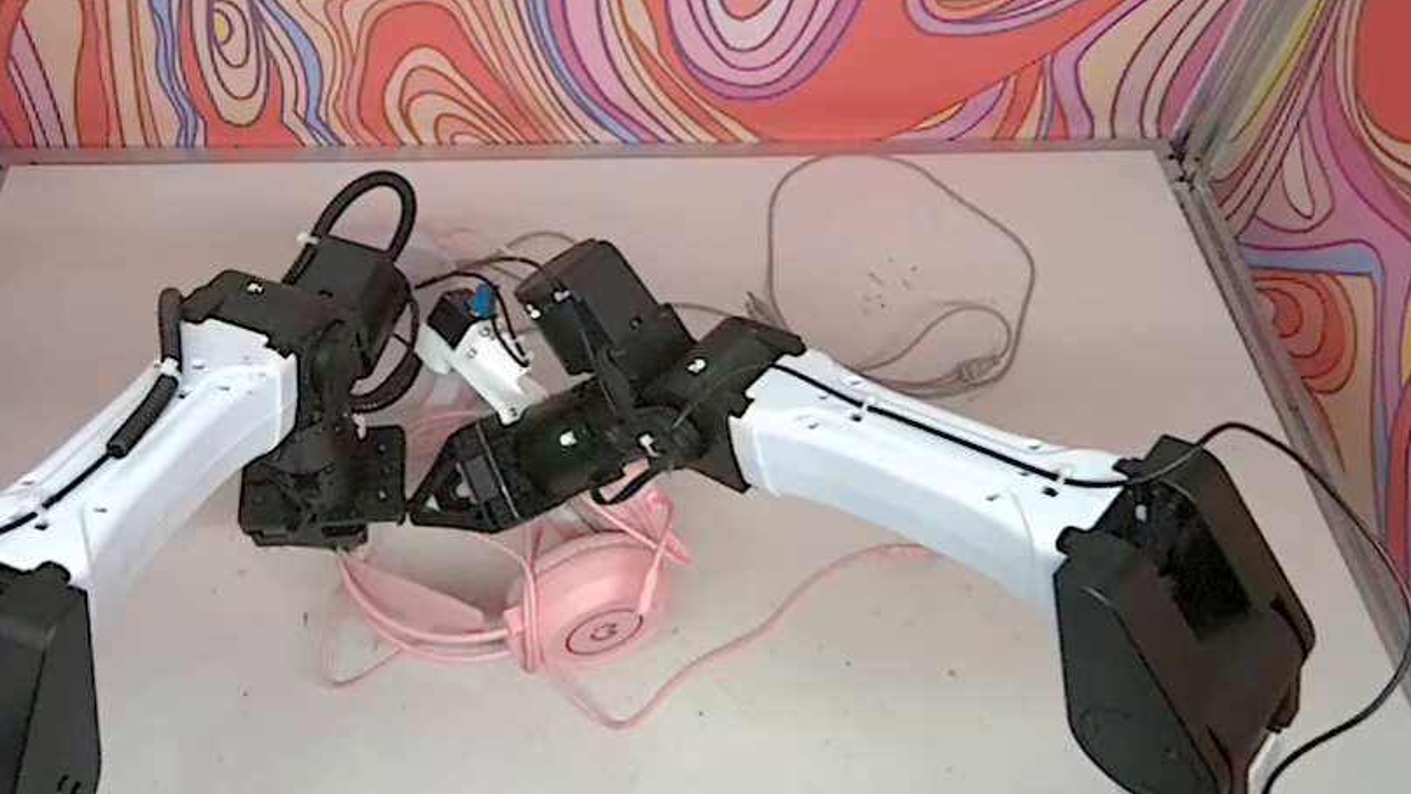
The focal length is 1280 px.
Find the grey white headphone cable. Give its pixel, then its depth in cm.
(1030, 291), 114.1 cm
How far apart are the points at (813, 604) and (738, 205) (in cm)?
40.5
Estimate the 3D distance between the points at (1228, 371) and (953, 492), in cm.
67.7
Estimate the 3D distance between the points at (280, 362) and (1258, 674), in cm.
44.0
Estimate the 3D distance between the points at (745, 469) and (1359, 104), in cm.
74.6
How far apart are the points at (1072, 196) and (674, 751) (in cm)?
67.6
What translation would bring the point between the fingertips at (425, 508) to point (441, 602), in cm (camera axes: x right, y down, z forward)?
1.3, 5.2, -3.8
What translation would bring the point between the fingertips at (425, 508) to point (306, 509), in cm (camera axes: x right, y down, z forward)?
-6.6, -1.1, -6.7
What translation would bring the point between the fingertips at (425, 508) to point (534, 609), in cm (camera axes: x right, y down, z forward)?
7.1, 5.1, -5.7
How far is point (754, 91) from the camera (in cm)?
124.6
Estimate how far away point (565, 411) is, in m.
0.751
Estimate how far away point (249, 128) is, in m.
1.248
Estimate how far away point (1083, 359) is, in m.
1.088
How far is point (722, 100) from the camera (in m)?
1.249
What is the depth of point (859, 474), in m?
0.593
